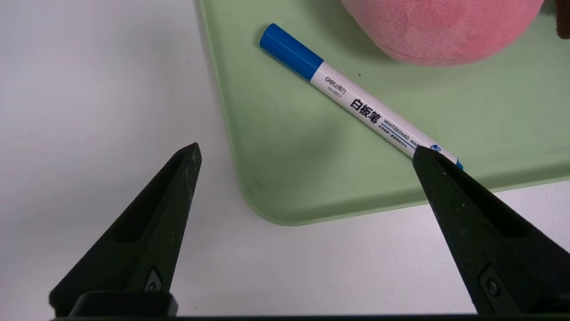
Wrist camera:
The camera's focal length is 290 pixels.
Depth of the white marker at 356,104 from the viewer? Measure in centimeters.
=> It's about 17.1 centimeters away.
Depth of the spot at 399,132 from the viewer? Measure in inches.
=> 6.7 inches.
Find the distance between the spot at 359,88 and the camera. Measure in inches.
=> It's roughly 6.7 inches from the lens.
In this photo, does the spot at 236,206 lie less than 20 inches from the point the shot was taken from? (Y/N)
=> Y
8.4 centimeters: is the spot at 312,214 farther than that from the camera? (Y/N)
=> Y
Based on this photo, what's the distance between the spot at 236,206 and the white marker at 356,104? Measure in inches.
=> My estimate is 4.1 inches.
